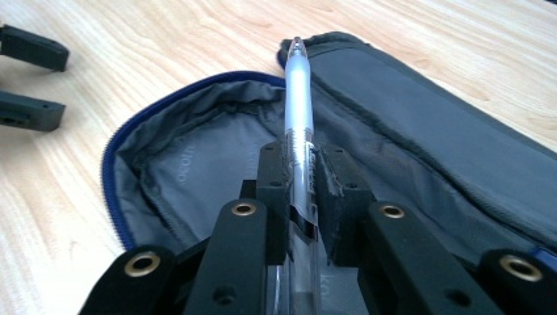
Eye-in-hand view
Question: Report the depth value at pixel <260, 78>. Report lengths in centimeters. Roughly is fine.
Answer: About 19cm.

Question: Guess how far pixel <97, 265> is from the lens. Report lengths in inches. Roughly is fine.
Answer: About 6in.

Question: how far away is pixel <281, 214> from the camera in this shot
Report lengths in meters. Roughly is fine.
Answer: About 0.08m.

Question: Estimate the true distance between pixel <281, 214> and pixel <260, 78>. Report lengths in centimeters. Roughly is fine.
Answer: About 13cm.

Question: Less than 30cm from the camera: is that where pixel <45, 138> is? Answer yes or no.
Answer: Yes.

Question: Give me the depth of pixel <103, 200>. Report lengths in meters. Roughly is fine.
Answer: About 0.18m.

